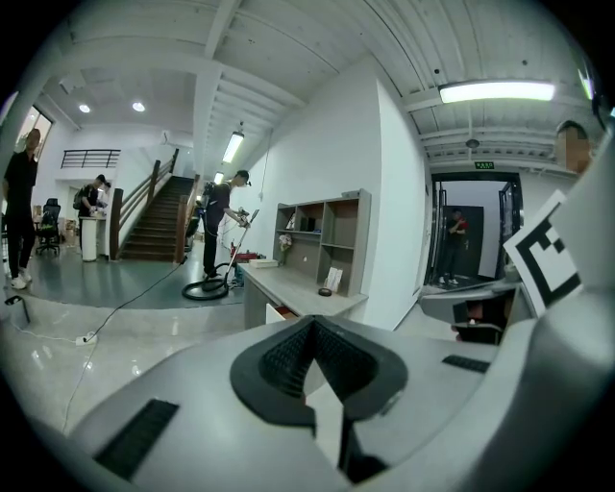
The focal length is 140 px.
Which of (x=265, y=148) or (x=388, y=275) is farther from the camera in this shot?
(x=265, y=148)

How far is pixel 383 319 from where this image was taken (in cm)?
107.2

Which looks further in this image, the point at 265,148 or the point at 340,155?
the point at 265,148

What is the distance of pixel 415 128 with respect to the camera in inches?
57.29

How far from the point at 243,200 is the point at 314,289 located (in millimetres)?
2985

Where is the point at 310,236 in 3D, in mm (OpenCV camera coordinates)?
(6, -71, 1173)

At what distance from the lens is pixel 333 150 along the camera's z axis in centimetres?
103.9

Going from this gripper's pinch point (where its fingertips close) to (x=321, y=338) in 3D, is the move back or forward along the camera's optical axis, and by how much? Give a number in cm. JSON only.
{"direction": "back", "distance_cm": 1.8}

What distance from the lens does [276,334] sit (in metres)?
0.077

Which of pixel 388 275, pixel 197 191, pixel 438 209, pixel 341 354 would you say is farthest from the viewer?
pixel 197 191

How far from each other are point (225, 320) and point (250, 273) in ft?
2.383

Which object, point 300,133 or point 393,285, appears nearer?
point 393,285

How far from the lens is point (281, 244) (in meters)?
1.333

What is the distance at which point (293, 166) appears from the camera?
1492mm

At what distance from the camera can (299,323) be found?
0.311ft

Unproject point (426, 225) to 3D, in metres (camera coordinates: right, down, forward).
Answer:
(1.942, -0.340, 2.039)

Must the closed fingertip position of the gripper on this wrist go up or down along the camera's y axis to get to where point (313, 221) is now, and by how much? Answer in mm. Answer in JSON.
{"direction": "up", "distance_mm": 247}

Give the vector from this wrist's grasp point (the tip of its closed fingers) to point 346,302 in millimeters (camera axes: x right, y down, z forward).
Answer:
(175, 233, 584)

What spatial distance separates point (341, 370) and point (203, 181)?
588.9 cm

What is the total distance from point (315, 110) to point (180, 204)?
271.8 centimetres

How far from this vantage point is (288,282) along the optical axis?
0.901 metres

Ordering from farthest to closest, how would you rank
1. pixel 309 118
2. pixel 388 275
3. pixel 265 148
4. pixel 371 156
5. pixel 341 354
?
pixel 265 148 → pixel 309 118 → pixel 388 275 → pixel 371 156 → pixel 341 354

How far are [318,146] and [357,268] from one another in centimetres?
113.4

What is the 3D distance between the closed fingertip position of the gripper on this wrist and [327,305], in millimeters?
586

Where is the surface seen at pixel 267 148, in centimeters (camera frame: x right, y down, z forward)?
(-74.2, -170.1, 220.5)

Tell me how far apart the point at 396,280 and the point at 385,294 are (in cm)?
21.1

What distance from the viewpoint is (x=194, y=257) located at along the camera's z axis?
2809 mm
